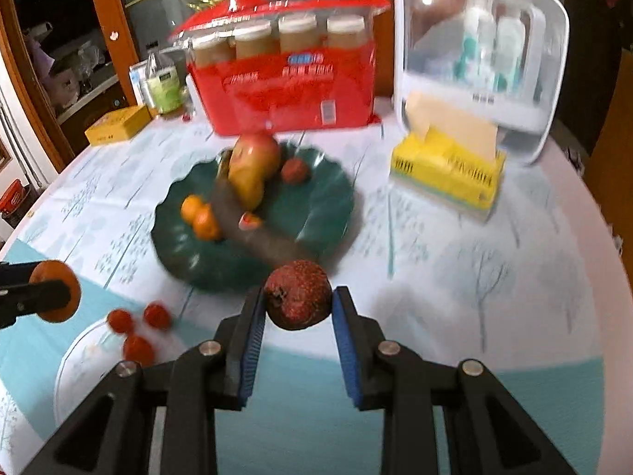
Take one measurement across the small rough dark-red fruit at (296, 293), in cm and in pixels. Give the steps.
Actual span ≈ 3.0 cm
Edge pixels: (284, 264), (310, 326)
Apparent span = sqrt((310 - 284)^2 + (326 - 264)^2) = 67 px
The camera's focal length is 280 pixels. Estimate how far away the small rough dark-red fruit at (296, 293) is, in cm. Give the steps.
Depth = focal length * actual span / apparent span = 280 * 3.0 / 67 = 12.5 cm
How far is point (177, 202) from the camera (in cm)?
34.9
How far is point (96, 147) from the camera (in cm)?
59.2
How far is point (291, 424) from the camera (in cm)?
17.8
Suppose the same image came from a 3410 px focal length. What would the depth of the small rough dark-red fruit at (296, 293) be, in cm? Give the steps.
Depth = focal length * actual span / apparent span = 3410 * 3.0 / 67 = 152.7 cm
